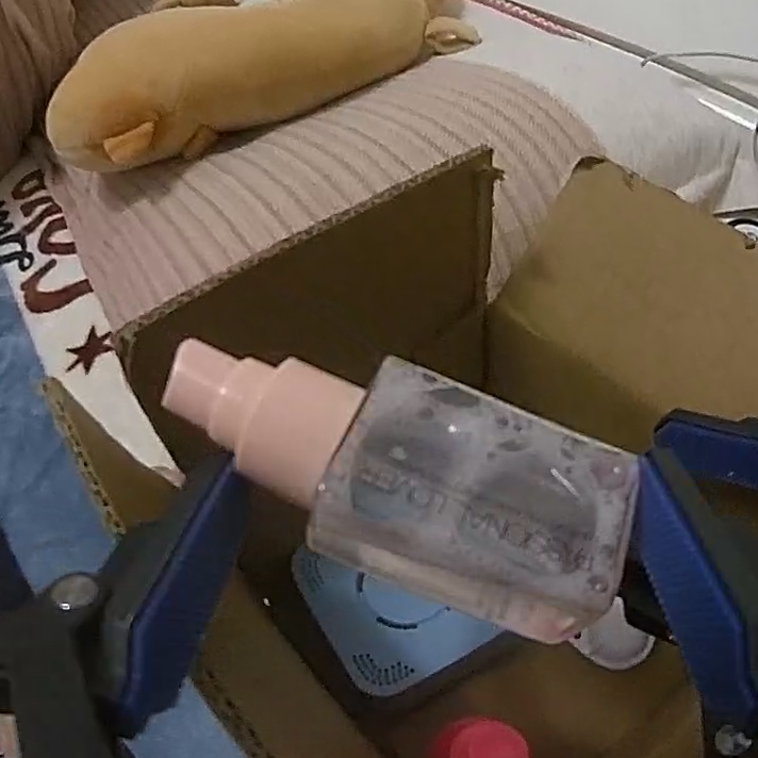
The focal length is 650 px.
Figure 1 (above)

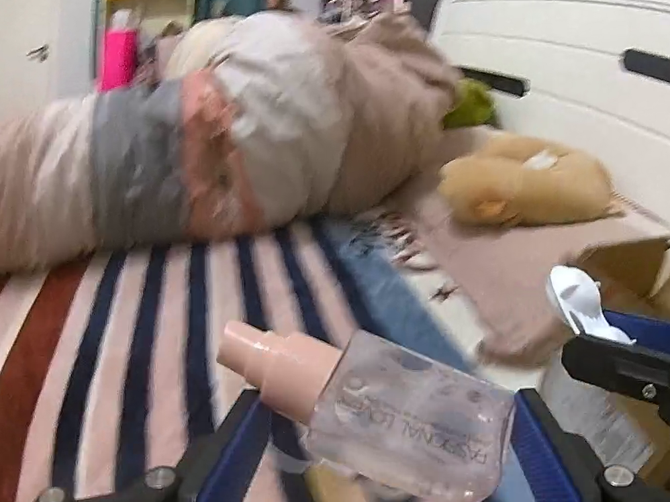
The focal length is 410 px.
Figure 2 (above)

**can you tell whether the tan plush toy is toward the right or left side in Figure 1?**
Left

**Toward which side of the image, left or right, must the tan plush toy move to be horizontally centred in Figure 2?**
Left

